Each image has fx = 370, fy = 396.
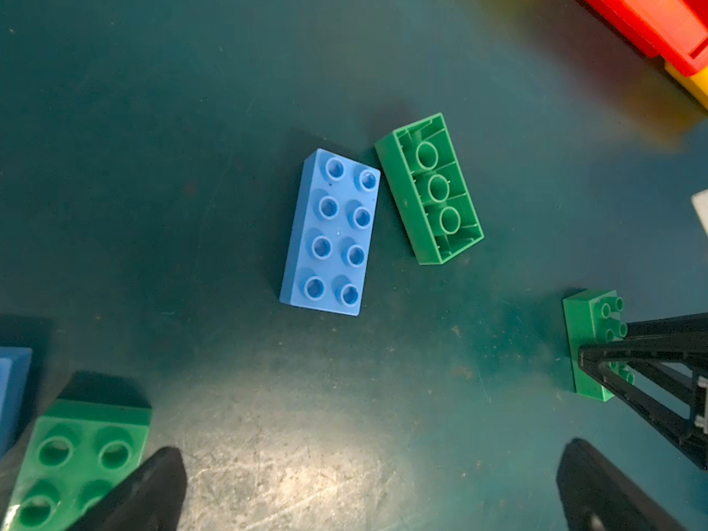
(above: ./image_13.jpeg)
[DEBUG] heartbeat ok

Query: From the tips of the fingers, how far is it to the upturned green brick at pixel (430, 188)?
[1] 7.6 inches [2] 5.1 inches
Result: 2
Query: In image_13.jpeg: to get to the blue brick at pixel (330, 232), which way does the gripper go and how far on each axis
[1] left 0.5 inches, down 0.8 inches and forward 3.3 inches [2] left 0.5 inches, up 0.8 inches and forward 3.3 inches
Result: 2
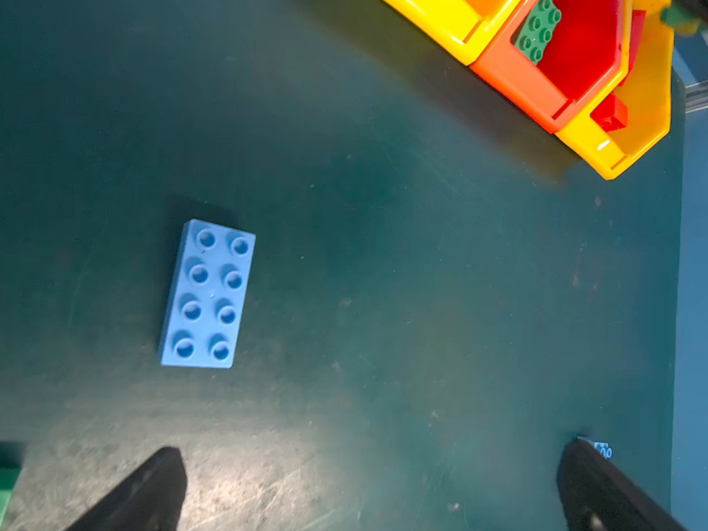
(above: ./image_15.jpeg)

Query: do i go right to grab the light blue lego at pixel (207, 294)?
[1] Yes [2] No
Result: 2
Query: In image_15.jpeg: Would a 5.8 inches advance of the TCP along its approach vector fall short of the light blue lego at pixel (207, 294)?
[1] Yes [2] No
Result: 2
